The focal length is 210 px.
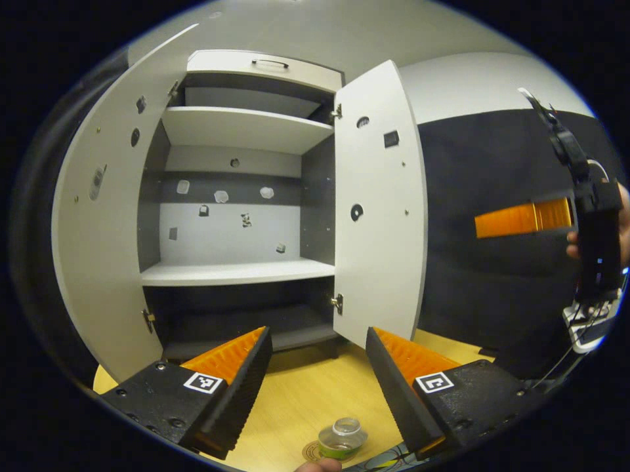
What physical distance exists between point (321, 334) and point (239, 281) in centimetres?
25.9

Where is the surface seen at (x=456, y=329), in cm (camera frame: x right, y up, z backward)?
(85.4, -64.2, -93.9)

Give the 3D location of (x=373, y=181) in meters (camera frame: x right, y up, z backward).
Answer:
(0.115, 0.123, -0.393)

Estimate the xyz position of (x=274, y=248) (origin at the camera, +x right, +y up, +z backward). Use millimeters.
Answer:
(-143, -48, -729)

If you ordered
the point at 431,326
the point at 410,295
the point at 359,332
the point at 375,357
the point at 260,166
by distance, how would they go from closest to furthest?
1. the point at 375,357
2. the point at 410,295
3. the point at 359,332
4. the point at 260,166
5. the point at 431,326

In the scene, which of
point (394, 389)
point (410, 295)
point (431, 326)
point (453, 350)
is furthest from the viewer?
point (431, 326)

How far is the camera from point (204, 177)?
595mm

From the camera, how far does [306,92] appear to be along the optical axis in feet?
1.693

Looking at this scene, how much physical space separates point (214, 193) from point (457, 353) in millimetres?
984

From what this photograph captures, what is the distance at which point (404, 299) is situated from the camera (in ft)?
1.037

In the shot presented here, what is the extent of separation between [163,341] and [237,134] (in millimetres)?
671

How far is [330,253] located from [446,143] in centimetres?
122.7

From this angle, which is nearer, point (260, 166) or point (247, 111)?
point (247, 111)

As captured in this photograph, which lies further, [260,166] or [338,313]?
[260,166]

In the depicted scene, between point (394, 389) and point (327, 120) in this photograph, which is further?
point (327, 120)

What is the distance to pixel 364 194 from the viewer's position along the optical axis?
417mm

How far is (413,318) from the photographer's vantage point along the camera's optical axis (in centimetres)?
29.4

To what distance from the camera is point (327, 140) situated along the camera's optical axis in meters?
0.581

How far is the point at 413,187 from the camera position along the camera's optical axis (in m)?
0.306

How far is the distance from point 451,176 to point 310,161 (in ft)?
2.982

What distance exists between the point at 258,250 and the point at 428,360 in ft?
2.188

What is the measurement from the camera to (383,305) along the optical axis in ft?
1.182

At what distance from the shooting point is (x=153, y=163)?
0.386 meters
